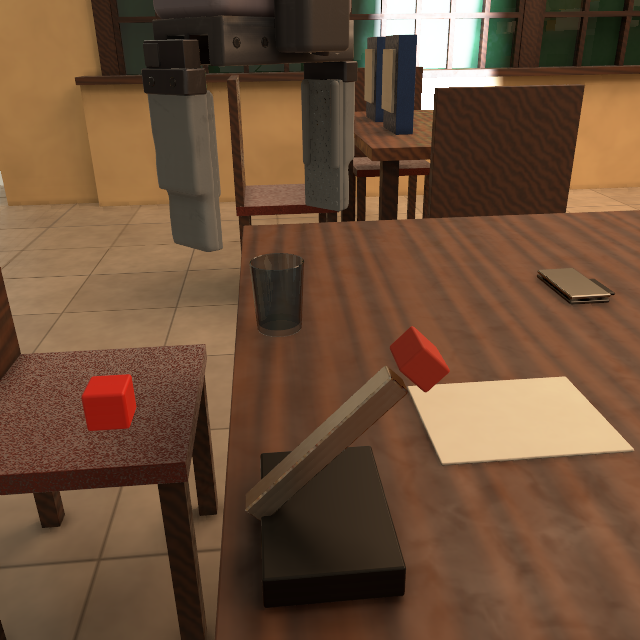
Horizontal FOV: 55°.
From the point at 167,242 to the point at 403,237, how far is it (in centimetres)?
279.9

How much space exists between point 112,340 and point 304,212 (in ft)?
3.12

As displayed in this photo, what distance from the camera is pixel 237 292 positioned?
2925 millimetres

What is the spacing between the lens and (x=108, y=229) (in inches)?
156.90

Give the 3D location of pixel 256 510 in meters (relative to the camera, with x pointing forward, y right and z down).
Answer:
(0.422, -0.044, 0.131)

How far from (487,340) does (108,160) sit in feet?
13.98

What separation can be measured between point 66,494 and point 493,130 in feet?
5.16

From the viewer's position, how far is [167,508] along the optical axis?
1.04 metres

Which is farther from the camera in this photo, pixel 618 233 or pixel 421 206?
pixel 421 206

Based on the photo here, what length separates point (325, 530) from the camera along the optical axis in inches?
16.21

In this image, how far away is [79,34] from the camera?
421.6 centimetres

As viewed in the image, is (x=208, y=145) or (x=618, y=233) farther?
(x=618, y=233)

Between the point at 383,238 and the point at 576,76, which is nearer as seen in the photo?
the point at 383,238

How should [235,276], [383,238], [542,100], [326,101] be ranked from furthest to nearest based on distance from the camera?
[235,276], [542,100], [383,238], [326,101]

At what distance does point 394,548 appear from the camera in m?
0.40

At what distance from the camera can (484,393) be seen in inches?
24.26

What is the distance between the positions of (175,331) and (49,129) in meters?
2.75

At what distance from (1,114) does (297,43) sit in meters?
4.86

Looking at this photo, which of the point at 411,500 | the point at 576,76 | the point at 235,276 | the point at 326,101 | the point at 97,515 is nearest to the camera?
the point at 326,101

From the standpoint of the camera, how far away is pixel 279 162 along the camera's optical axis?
4.57 meters

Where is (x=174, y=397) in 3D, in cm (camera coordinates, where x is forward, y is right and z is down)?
(118.3, -28.0, 14.9)

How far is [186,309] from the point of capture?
2743 mm

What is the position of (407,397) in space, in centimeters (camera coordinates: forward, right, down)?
(61.7, 8.8, 7.8)
